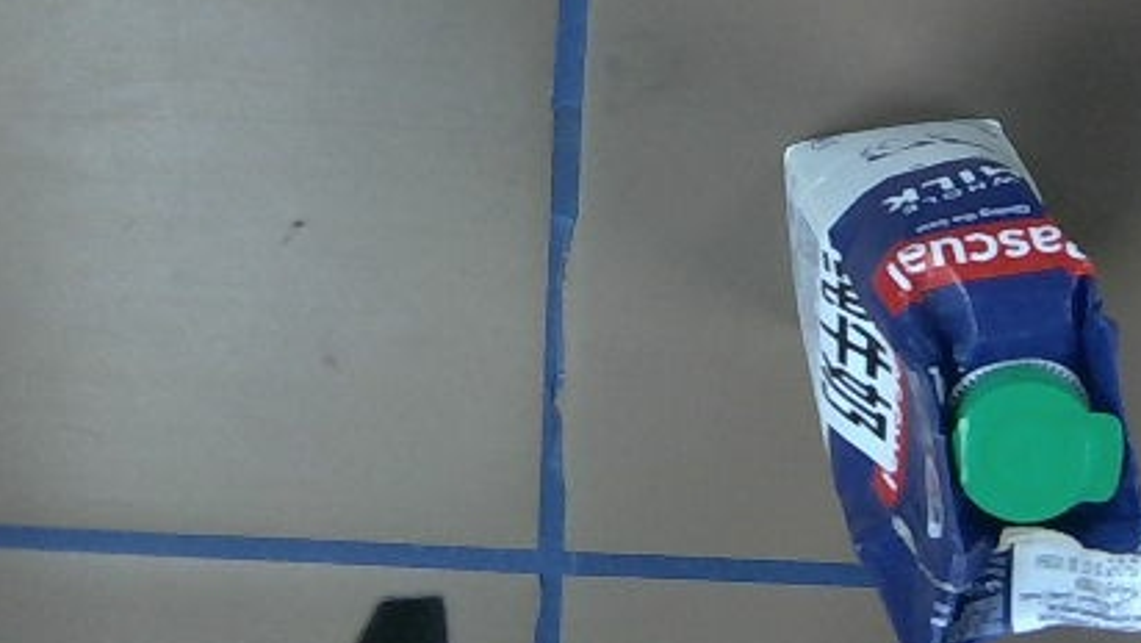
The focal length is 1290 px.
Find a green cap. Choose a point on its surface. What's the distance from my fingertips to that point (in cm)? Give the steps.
Where the fingertips would meet: at (831, 616), depth ≈ 16.0 cm
Green cap: at (1037, 455), depth ≈ 26.7 cm
Ahead = object depth - fingertip depth = 26.7 - 16.0 = 10.7 cm
Right of the fingertips ≈ 5.0 cm
Down from the fingertips ≈ 0.5 cm
Straight-line distance = √(ahead² + right² + down²) = √(10.7² + 5.0² + 0.5²) = 11.8 cm
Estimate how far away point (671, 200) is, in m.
0.45
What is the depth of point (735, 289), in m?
0.46
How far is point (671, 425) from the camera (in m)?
0.47
